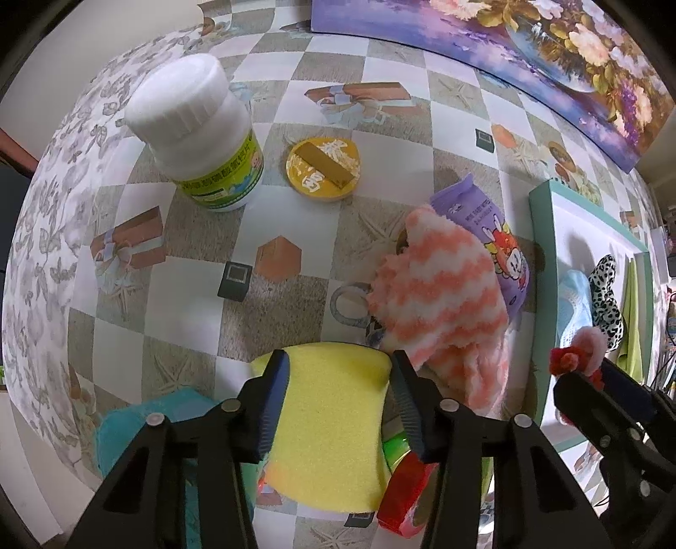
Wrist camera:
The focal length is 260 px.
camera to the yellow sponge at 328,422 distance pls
Around 11.0 centimetres.
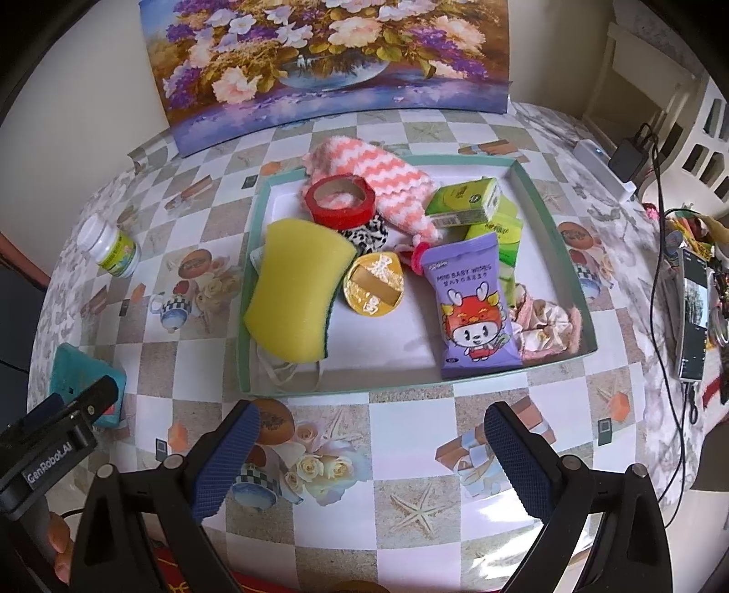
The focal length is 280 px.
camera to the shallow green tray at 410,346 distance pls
Around 22.0 centimetres.
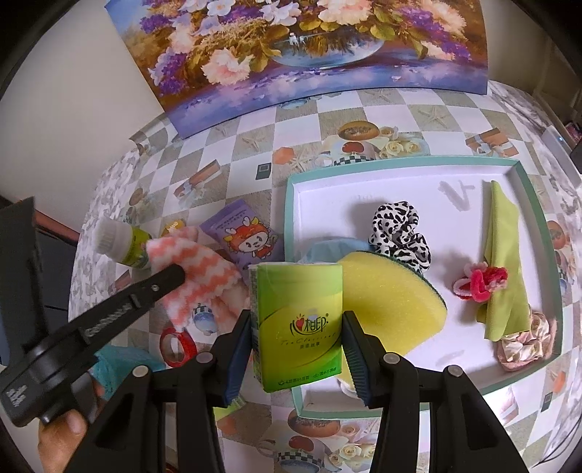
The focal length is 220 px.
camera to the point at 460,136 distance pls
Around 20.2 centimetres.
